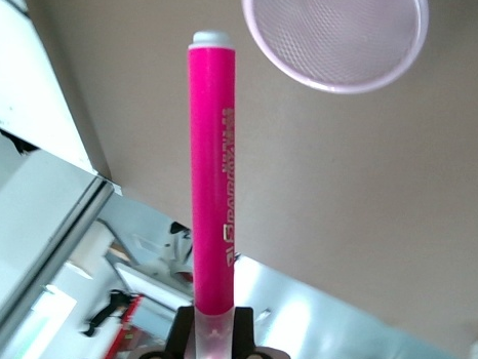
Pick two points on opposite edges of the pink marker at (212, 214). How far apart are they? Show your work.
Physical span ≈ 1.4 cm
Edge pixels: (193, 214), (234, 214)
Span in pixels = 234 - 193 = 41 px
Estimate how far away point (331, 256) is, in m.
0.646
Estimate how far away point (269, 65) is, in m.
0.348
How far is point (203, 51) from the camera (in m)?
0.116
